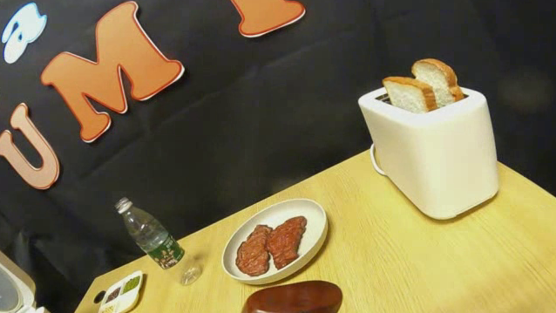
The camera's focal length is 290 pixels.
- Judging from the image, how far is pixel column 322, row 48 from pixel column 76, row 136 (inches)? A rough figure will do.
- 27 in
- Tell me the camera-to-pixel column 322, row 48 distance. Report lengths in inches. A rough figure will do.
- 23 in
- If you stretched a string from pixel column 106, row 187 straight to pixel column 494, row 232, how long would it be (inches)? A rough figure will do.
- 35 in
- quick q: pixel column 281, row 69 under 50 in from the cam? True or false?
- True
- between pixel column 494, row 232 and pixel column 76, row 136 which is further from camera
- Pixel column 76, row 136
